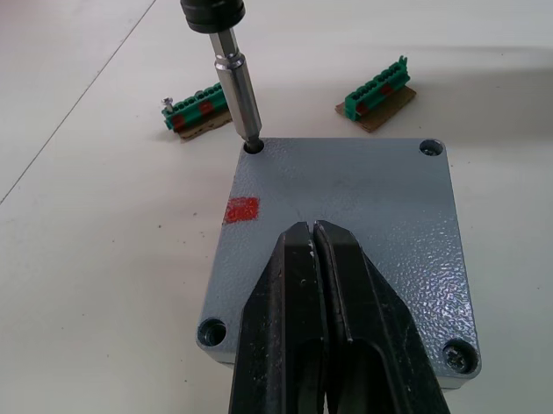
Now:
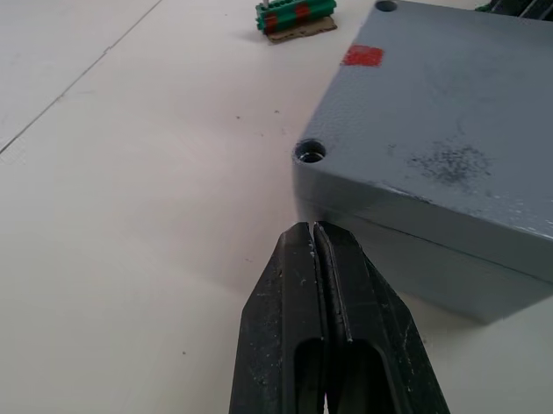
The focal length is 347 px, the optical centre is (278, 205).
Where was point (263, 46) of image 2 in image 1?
[176, 144]
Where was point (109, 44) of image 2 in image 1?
[25, 160]
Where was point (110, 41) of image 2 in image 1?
[25, 157]
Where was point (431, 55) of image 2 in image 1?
[296, 190]
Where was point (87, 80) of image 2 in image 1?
[5, 204]
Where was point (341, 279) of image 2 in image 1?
on the gripper
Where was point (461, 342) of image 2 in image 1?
out of view
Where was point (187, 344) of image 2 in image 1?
out of view
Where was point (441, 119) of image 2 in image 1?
hidden
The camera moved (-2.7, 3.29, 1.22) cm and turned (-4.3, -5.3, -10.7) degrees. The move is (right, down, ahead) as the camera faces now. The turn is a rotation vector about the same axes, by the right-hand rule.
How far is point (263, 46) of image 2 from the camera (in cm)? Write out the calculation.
Same point in image 1: (176, 144)
Lens distortion: small
With the camera's turn undone = (176, 144) rotated by (4.3, 5.3, 10.7) degrees = (224, 103)
Disparity in y = 103 - 46 = 57 px
Pixels from centre = 103 - 205 = -102 px
Depth = (focal length * move down - pixels from centre * move ahead) / disparity = (347 * 3.29 - (-102) * 1.22) / 57 = (1141.63 - (-124.44)) / 57 = 1266.07 / 57 = 22.2 cm
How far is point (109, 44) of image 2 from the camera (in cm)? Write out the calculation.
Same point in image 1: (25, 160)
Lens distortion: small
With the camera's turn undone = (25, 160) rotated by (4.3, 5.3, 10.7) degrees = (82, 95)
Disparity in y = 95 - 44 = 51 px
Pixels from centre = 95 - 205 = -110 px
Depth = (focal length * move down - pixels from centre * move ahead) / disparity = (347 * 3.29 - (-110) * 1.22) / 51 = (1141.63 - (-134.2)) / 51 = 1275.83 / 51 = 25.0 cm
